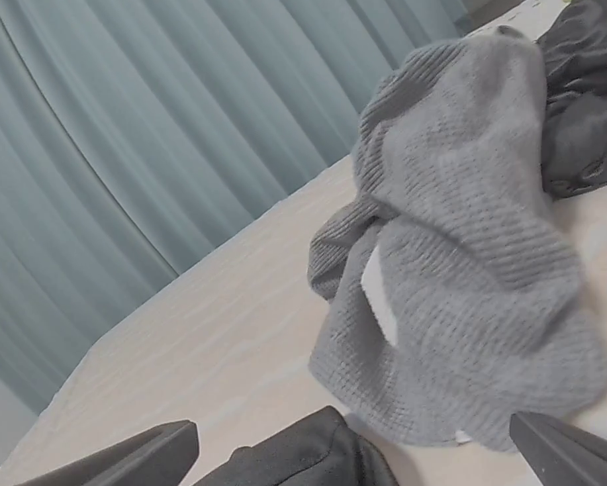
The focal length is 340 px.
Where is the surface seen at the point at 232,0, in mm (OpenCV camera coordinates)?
(-291, -924, 1152)

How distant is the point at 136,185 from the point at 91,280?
557 millimetres

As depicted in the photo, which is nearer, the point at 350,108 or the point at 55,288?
the point at 350,108

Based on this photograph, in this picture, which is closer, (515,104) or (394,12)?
(515,104)

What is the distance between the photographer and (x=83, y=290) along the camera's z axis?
1.569 m

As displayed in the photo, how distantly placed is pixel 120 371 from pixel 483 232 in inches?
26.12

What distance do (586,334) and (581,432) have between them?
0.120 feet

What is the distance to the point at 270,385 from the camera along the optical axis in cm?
23.1

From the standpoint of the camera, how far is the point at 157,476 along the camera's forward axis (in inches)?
2.85

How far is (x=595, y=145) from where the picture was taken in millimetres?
152

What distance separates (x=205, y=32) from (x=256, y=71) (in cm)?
25.8

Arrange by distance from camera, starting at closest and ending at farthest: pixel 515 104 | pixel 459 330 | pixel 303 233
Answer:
pixel 459 330
pixel 515 104
pixel 303 233

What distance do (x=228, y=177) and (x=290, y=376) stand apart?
1.222 m

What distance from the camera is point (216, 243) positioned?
4.724 feet

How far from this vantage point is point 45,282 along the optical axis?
1570 mm

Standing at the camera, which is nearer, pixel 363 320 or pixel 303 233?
pixel 363 320

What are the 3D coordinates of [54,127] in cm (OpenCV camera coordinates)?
(-111.3, -50.8, 131.6)

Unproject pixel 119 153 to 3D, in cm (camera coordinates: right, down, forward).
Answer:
(-77.6, -37.3, 134.3)

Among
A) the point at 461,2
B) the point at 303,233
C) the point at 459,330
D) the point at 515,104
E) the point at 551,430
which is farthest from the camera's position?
the point at 461,2

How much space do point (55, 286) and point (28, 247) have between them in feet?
0.788

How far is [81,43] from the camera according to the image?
118.8 cm

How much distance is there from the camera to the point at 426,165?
0.416 feet

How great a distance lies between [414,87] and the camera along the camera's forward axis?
16.1 centimetres
